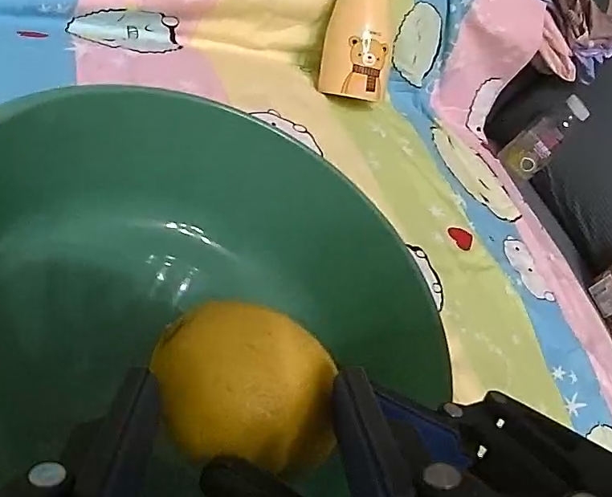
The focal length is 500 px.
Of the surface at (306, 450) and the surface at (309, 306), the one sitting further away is the surface at (309, 306).
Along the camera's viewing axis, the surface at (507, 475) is 5.4 inches out.
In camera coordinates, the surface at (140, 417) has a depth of 3.7 inches.
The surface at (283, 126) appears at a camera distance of 15.3 inches.
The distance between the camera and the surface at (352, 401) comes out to 4.2 inches.
